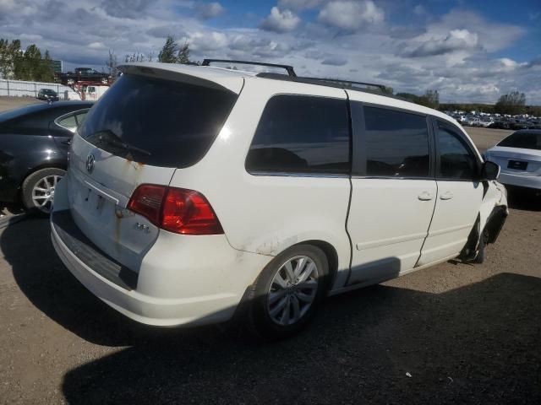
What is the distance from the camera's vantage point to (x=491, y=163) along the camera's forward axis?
461 cm

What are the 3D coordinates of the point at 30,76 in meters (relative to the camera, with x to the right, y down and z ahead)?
(-34.88, -18.33, 65.31)

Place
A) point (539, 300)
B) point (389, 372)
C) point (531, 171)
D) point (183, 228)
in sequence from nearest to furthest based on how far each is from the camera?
point (183, 228) < point (389, 372) < point (539, 300) < point (531, 171)

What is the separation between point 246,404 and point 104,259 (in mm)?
1243

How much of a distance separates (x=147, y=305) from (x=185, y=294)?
216 mm

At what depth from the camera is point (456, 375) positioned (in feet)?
10.1

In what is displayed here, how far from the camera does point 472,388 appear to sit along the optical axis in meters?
2.95

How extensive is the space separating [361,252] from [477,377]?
1.14 metres

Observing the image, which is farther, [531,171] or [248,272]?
[531,171]

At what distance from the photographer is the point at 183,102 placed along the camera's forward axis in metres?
2.79

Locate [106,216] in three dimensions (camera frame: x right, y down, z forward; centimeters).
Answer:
(-103, 9, 285)

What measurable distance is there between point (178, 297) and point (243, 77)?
140cm

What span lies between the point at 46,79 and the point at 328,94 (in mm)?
74448

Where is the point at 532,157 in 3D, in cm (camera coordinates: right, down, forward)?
(522, -90, 896)

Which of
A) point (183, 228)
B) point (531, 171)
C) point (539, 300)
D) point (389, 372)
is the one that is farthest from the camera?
point (531, 171)

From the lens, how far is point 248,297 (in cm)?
285

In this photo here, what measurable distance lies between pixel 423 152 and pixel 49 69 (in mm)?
75277

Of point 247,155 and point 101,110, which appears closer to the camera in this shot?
point 247,155

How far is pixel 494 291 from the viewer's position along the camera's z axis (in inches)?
182

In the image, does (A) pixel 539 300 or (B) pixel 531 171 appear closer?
(A) pixel 539 300

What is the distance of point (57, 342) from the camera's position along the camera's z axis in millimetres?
3016

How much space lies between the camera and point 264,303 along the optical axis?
2.93 m

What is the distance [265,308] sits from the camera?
2.96m
